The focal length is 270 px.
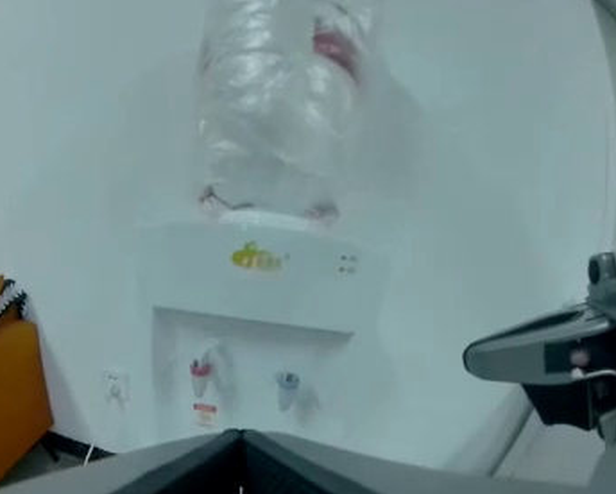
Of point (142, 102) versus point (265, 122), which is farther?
point (142, 102)

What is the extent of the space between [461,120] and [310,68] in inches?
18.57

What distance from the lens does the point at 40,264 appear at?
0.47m

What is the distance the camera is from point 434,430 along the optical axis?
0.69 metres

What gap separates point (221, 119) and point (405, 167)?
16.87 inches

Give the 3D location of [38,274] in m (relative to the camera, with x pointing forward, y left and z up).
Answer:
(0.475, 0.685, -0.044)

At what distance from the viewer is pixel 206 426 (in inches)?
12.86

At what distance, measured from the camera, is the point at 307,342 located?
335mm

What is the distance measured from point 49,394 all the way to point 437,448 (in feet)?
4.04

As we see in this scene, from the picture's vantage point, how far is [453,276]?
64.4cm

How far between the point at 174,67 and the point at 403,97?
1.648 feet

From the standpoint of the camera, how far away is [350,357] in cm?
31.5

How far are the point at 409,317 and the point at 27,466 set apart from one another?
4.135ft

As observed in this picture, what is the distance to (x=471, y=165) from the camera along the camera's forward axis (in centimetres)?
63.3

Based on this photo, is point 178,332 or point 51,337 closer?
point 178,332

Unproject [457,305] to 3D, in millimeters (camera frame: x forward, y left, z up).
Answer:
(653, -375, -131)

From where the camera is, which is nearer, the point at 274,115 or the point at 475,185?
the point at 274,115

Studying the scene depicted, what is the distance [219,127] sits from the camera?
1.024ft

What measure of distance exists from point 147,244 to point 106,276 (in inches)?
15.22

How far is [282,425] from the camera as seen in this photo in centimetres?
34.4

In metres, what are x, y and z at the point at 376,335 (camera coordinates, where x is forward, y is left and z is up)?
(0.622, -0.167, -0.201)
